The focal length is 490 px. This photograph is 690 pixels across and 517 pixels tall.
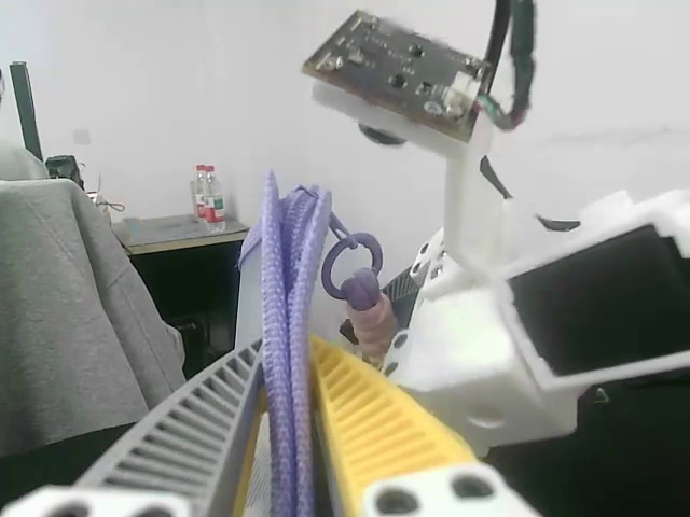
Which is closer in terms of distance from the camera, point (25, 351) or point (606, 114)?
point (25, 351)

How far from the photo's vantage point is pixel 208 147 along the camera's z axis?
72.64 inches

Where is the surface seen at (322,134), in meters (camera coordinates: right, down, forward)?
(-0.027, -0.333, 1.391)

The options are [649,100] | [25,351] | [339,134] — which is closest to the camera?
[25,351]

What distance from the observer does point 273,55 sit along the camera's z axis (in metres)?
1.512

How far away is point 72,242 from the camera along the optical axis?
514 millimetres

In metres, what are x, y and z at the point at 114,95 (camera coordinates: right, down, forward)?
(-0.766, -0.551, 1.737)

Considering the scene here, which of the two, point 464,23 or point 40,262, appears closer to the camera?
point 40,262

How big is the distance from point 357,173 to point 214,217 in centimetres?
75.5

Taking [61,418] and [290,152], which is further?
[290,152]

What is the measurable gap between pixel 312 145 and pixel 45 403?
108.8cm

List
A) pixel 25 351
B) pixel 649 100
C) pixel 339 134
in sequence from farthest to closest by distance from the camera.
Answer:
pixel 339 134
pixel 649 100
pixel 25 351

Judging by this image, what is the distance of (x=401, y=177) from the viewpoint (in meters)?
1.153

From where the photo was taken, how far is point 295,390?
112 millimetres

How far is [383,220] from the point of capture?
1240 millimetres

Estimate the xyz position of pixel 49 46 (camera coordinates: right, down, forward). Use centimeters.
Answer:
(-95.3, -69.0, 165.3)

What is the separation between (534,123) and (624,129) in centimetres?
14.9

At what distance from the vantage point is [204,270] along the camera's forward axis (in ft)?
5.721

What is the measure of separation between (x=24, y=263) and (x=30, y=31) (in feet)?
5.030

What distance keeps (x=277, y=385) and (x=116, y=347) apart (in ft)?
1.545

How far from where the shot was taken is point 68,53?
1.673m

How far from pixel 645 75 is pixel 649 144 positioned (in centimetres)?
9.1

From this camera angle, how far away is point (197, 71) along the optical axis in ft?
5.838
